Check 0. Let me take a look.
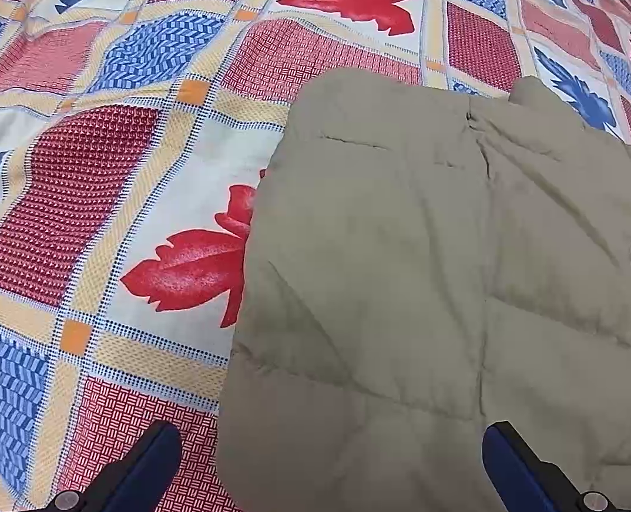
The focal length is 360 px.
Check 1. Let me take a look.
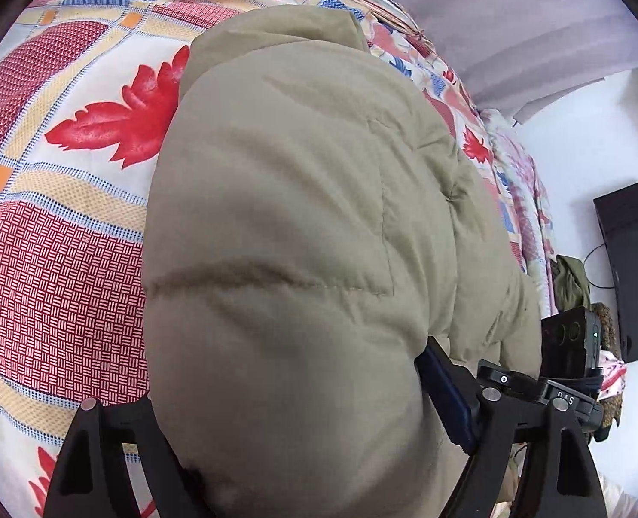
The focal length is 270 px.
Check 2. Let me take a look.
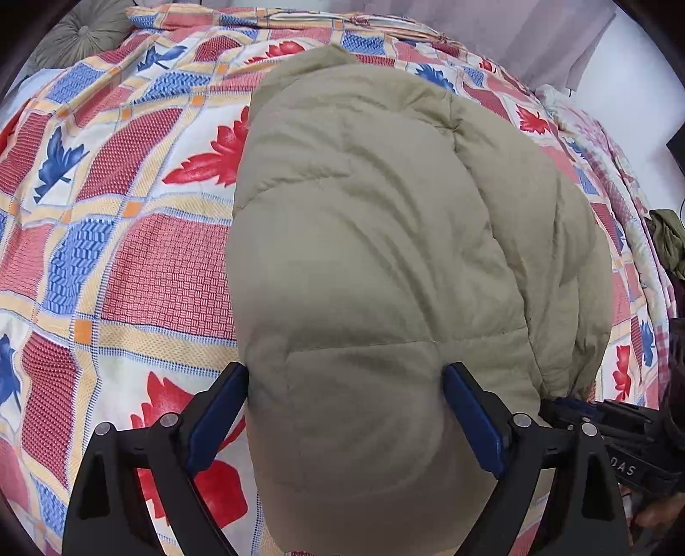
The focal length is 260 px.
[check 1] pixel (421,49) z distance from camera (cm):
52.1
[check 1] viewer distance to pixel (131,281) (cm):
11.8
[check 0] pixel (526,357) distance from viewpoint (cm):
13.9
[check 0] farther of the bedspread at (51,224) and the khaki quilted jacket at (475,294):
bedspread
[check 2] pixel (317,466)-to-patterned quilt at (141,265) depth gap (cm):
7.7
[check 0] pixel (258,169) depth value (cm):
22.2
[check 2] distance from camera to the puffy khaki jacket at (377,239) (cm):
10.1
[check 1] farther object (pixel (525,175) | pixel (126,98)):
pixel (525,175)
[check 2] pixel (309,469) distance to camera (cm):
8.8
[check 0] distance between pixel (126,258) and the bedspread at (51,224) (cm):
6.9
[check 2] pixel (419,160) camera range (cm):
11.0
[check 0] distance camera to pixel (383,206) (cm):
16.3
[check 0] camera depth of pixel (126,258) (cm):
18.5
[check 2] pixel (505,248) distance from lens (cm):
12.0
